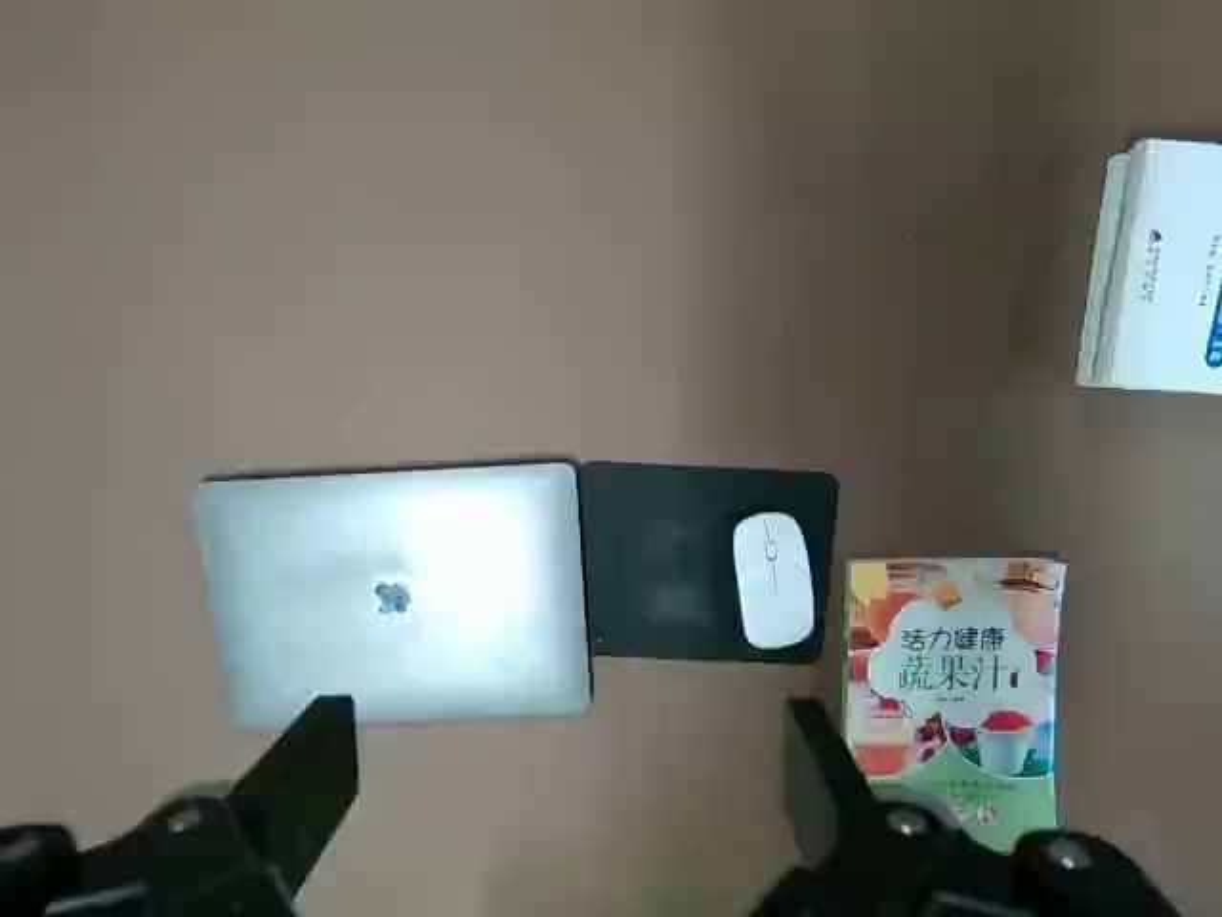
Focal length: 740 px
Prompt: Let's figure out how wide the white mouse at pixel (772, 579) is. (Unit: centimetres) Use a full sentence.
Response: The white mouse at pixel (772, 579) is roughly 5.7 centimetres across.

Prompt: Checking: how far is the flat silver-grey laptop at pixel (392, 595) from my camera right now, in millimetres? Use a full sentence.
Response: Along the camera's viewing axis, the flat silver-grey laptop at pixel (392, 595) is 600 millimetres out.

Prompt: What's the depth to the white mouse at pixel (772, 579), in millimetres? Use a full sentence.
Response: The camera sees the white mouse at pixel (772, 579) at a depth of 581 millimetres.

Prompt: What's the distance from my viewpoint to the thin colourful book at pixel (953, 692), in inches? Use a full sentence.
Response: Relative to the camera, the thin colourful book at pixel (953, 692) sits at a depth of 23.9 inches.

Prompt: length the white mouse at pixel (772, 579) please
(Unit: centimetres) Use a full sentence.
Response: From one end to the other, the white mouse at pixel (772, 579) is roughly 11.2 centimetres.

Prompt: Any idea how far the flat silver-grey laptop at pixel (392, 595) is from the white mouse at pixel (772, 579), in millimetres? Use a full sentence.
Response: The flat silver-grey laptop at pixel (392, 595) and the white mouse at pixel (772, 579) sit about 305 millimetres from each other.

